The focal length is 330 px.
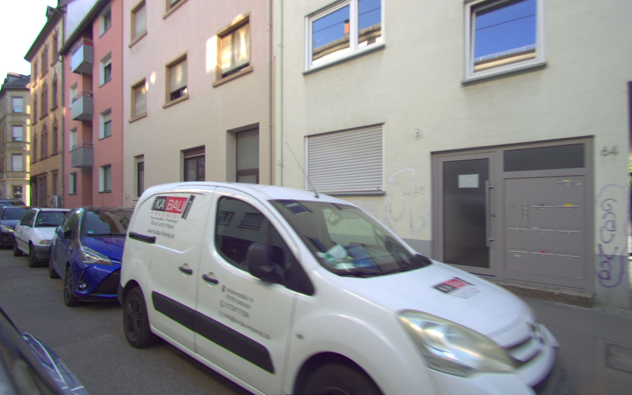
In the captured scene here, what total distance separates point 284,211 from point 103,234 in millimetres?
4324

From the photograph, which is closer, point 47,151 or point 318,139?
point 318,139

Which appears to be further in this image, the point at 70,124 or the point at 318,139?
the point at 70,124

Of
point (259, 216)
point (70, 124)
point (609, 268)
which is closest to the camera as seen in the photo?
point (259, 216)

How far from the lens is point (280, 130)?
799cm

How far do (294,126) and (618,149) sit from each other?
5723 millimetres

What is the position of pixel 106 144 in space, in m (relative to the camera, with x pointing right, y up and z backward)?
(-10.33, 2.53, -16.57)

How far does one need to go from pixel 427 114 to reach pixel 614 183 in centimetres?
267

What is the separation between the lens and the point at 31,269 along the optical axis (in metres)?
7.66

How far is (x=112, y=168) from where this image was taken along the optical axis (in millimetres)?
15916

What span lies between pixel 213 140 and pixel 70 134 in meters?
17.2

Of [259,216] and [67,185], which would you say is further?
[67,185]

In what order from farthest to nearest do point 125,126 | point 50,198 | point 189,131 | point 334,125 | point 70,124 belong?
point 50,198 → point 70,124 → point 125,126 → point 189,131 → point 334,125

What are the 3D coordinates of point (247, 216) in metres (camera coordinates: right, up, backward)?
(-0.56, -0.17, -2.90)

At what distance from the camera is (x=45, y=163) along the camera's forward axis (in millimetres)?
26000

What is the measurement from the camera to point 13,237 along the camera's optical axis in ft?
29.9

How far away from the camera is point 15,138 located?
132 feet

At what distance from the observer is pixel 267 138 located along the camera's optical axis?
8245 mm

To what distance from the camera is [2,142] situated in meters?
42.4

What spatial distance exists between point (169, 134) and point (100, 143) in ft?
25.2

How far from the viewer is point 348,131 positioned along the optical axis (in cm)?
685

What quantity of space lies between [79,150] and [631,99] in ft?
71.0

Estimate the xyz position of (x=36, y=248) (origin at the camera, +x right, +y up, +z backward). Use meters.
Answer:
(-6.30, -1.16, -7.52)
